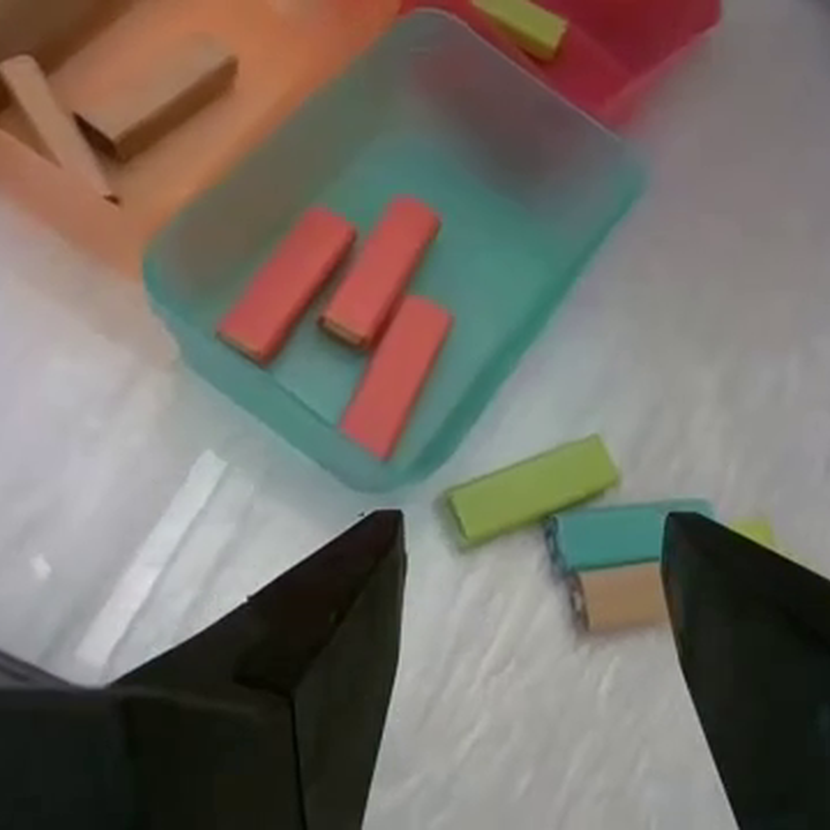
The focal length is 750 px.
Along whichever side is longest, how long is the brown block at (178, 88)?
approximately 8 cm

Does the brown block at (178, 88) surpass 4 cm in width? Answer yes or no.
no

